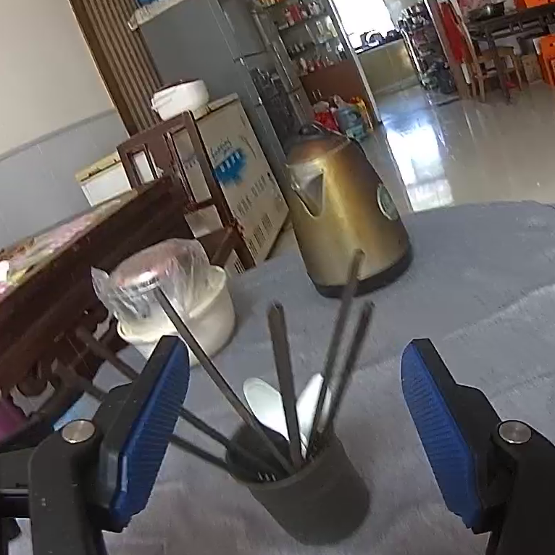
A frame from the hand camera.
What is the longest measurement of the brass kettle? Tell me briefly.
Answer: 0.240 metres.
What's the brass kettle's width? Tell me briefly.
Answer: About 0.134 metres across.
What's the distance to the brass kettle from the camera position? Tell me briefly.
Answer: Roughly 0.561 metres from the viewpoint.
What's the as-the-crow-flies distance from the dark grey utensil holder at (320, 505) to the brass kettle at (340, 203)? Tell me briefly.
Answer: ~0.374 metres
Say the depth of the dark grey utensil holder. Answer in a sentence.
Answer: That's 0.259 metres.
